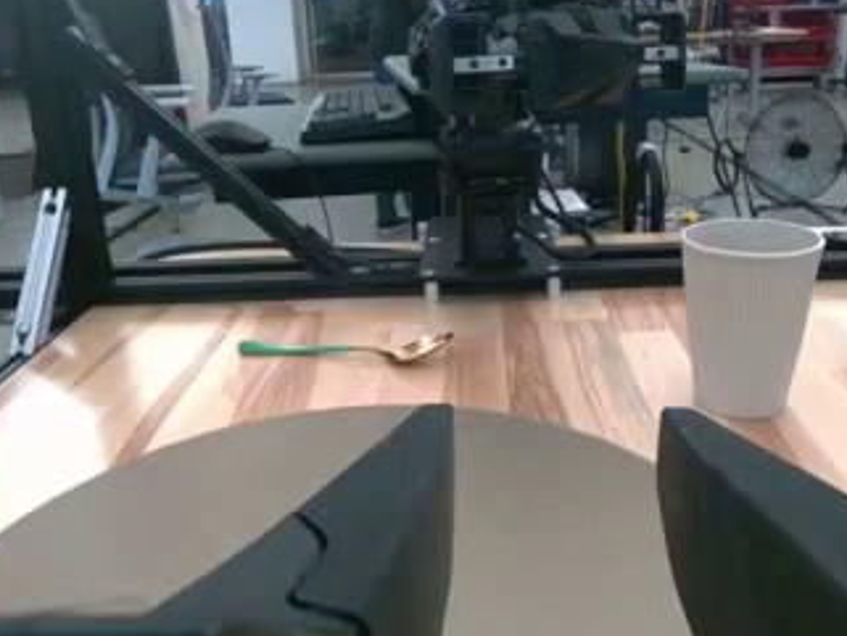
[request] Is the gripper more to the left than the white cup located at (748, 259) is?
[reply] yes
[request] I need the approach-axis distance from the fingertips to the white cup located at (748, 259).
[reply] 356 mm.
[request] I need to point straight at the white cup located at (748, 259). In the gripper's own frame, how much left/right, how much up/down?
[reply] Right by 137 mm, down by 94 mm.
